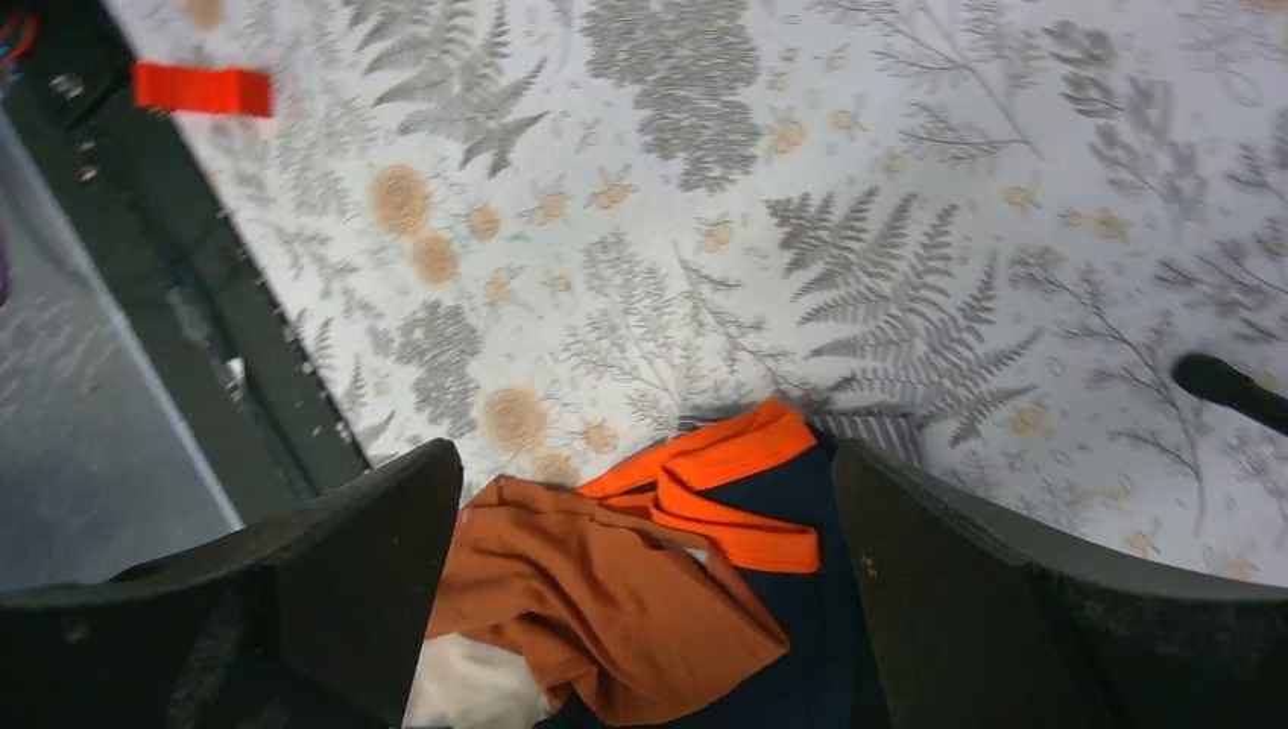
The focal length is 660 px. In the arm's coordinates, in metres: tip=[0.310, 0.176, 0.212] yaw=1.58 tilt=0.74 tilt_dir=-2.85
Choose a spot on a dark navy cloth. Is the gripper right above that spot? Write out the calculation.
Dark navy cloth: pixel (816, 690)
Where the gripper would land: (750, 341)
Gap right in the image ≈ 0.041 m
Gap up in the image ≈ -0.162 m
Image right, in the arm's axes = (cos(yaw), sin(yaw)) = (cos(1.58), sin(1.58)) = (-0.009, 1.000)
Image up, in the arm's axes = (-sin(yaw), cos(yaw)) = (-1.000, -0.009)
Move = gap right × image right + gap up × image up = 0.041 × (-0.009, 1.000) + (-0.162) × (-1.000, -0.009) = (0.162, 0.042) m
Goal = tip + move = (0.310, 0.176) + (0.162, 0.042) = (0.472, 0.218) m
Length of the move = √(0.162² + 0.042²) = 0.167 m
Lined up (within 0.02 m)? 0.167 ≥ 0.02, so no
